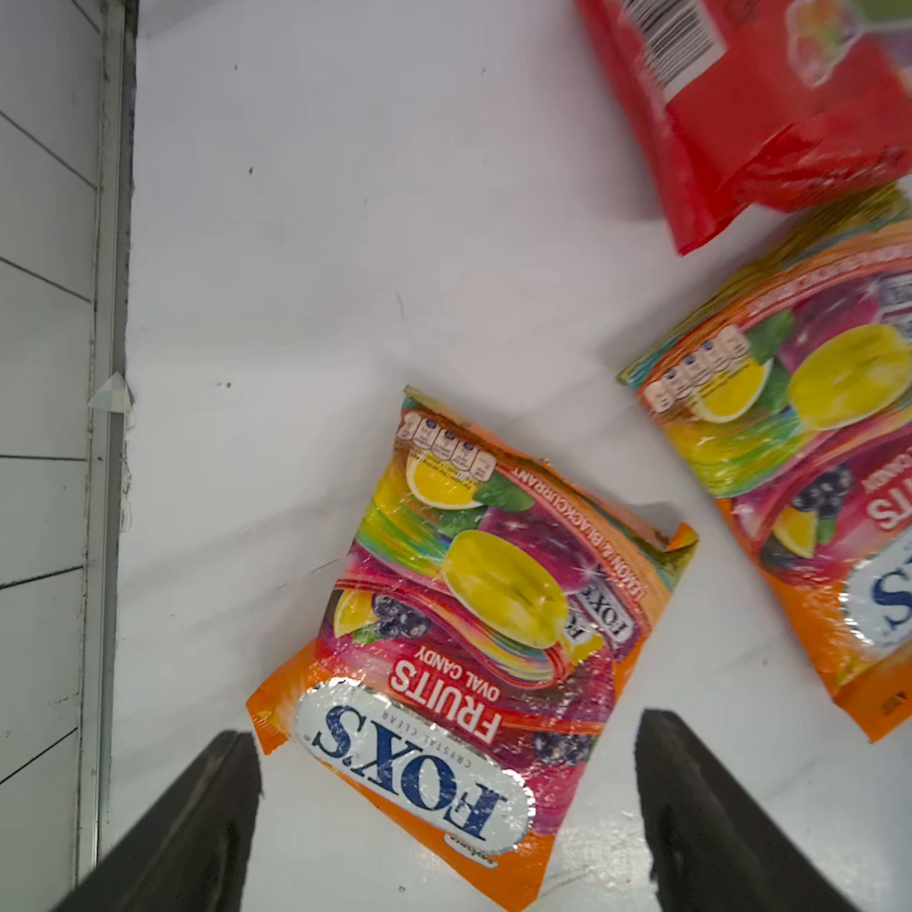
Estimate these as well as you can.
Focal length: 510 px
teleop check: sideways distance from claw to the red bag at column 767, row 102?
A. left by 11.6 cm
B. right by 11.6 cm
B
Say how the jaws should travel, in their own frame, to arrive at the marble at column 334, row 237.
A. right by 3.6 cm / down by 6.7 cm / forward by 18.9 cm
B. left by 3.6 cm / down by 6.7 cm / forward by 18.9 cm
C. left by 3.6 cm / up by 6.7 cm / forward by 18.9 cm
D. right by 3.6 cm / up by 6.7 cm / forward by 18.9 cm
C
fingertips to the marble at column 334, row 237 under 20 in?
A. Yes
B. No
A
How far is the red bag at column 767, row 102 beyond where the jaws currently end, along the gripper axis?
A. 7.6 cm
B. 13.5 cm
B
